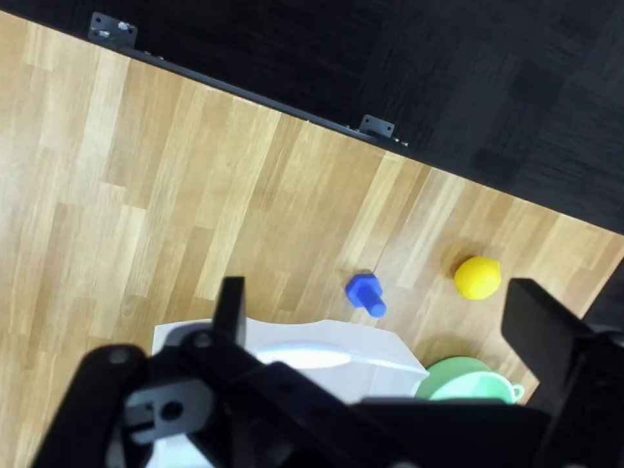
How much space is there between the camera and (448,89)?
138.1 centimetres

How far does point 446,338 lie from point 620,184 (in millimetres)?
1320

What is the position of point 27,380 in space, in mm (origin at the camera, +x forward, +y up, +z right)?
(579, -183, -356)

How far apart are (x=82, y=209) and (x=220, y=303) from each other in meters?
0.44

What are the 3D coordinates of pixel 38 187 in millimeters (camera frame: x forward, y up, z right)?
(490, 49, -288)

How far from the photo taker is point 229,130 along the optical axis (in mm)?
517

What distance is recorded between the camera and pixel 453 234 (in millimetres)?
645

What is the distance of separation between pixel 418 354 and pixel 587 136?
1215 millimetres

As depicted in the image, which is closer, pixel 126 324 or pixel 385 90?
pixel 126 324

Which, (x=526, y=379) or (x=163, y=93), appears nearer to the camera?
(x=163, y=93)

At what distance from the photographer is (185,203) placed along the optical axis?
21.16 inches

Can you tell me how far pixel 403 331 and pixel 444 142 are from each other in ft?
2.95

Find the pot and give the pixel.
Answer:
(452,376)

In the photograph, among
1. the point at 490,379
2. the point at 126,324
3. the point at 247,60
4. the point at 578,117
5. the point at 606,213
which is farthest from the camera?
the point at 606,213

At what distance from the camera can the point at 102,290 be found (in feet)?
1.82

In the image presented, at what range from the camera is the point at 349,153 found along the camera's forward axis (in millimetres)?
562

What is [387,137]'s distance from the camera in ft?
4.53

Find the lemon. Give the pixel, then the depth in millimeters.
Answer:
(478, 279), 630 millimeters

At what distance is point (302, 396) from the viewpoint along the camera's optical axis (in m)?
0.09
